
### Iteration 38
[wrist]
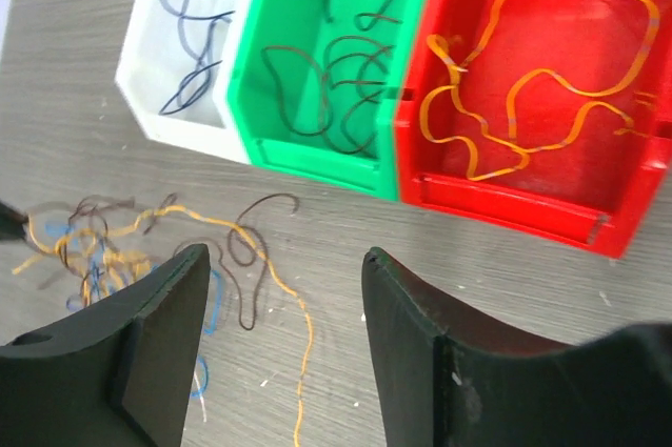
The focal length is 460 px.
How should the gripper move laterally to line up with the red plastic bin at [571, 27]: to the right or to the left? Right.
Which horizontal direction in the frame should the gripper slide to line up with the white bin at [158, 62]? Left.
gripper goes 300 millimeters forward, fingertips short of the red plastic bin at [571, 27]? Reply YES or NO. NO.

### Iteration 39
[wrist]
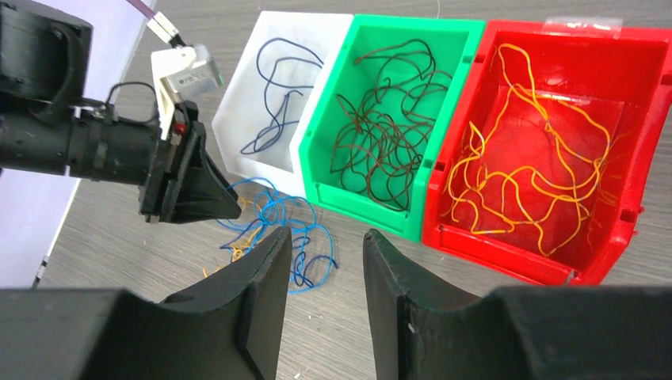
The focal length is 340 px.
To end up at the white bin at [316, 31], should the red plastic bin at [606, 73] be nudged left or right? Left.
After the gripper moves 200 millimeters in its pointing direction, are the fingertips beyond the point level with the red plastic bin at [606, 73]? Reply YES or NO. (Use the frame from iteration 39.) YES.
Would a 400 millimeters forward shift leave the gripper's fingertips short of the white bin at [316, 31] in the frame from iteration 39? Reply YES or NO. NO.
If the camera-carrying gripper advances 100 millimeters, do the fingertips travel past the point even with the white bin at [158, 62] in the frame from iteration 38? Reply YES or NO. NO.
